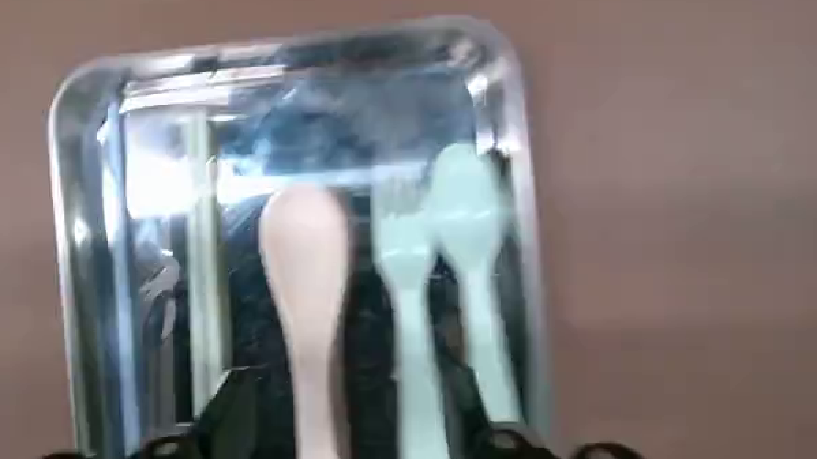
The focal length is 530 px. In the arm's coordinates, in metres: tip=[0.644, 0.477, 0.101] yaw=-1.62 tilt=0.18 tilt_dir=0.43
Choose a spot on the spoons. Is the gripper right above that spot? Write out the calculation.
Spoons: at (307, 279)
Where the gripper would land: (379, 326)
Error right in the image ≈ -0.031 m
Error up in the image ≈ 0.022 m
Image right, in the arm's axes = (cos(yaw), sin(yaw)) = (cos(-1.62), sin(-1.62)) = (-0.049, -0.999)
Image up, in the arm's axes = (-sin(yaw), cos(yaw)) = (0.999, -0.049)
Move = error right × image right + error up × image up = -0.031 × (-0.049, -0.999) + 0.022 × (0.999, -0.049) = (0.023, 0.030) m
Goal = tip + move = (0.644, 0.477) + (0.023, 0.030) = (0.667, 0.507) m
Length of the move = √(0.023² + 0.030²) = 0.038 m
Lined up (within 0.02 m)? 0.038 ≥ 0.02, so no
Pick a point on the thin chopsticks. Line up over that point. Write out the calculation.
Thin chopsticks: at (199, 266)
Where the gripper would land: (379, 326)
Error right in the image ≈ -0.084 m
Error up in the image ≈ 0.028 m
Image right, in the arm's axes = (cos(yaw), sin(yaw)) = (cos(-1.62), sin(-1.62)) = (-0.049, -0.999)
Image up, in the arm's axes = (-sin(yaw), cos(yaw)) = (0.999, -0.049)
Move = error right × image right + error up × image up = -0.084 × (-0.049, -0.999) + 0.028 × (0.999, -0.049) = (0.032, 0.083) m
Goal = tip + move = (0.644, 0.477) + (0.032, 0.083) = (0.676, 0.560) m
Length of the move = √(0.032² + 0.083²) = 0.089 m
Lined up to begin with (within 0.02 m)? 0.089 ≥ 0.02, so no
